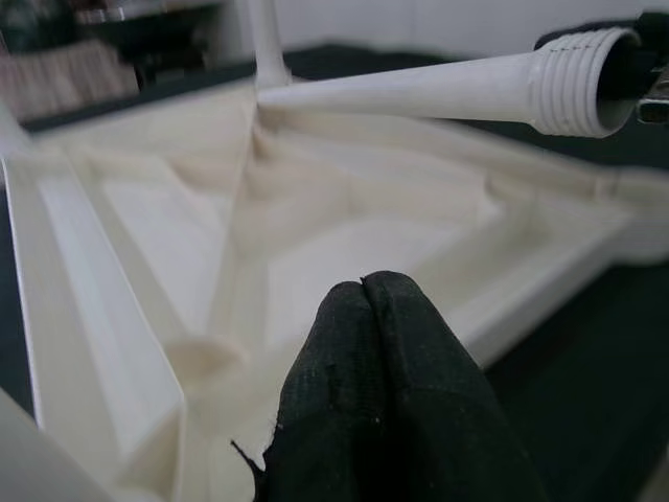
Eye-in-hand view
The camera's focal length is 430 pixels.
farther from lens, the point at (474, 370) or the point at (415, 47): point at (415, 47)
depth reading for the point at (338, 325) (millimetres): 72
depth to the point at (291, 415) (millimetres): 61
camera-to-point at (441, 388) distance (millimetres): 60
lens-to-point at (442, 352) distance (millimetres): 65
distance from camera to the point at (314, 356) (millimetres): 67
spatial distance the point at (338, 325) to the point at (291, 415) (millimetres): 17
